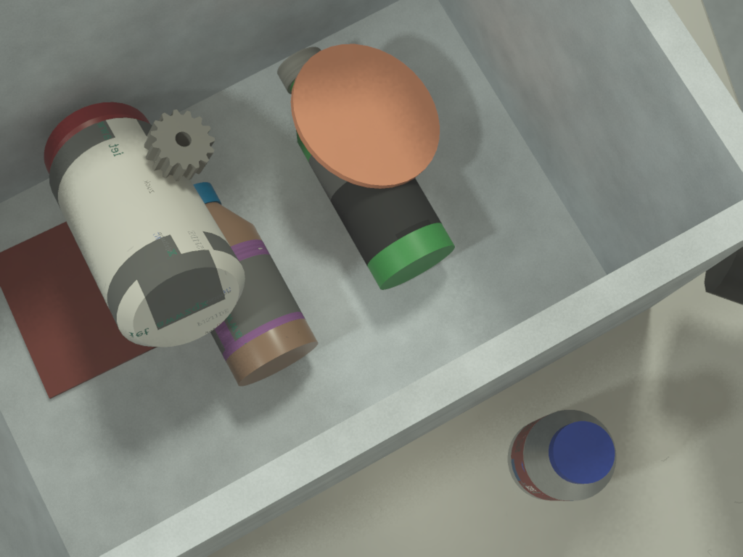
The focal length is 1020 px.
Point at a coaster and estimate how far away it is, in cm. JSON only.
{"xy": [365, 116], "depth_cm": 58.0}
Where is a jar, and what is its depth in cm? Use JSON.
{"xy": [141, 229], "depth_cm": 49.7}
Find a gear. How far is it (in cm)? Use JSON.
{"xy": [179, 145], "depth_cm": 53.3}
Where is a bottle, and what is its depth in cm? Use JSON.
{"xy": [562, 457], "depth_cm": 49.5}
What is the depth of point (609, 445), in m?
0.496
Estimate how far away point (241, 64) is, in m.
0.621
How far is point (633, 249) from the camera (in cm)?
55.3
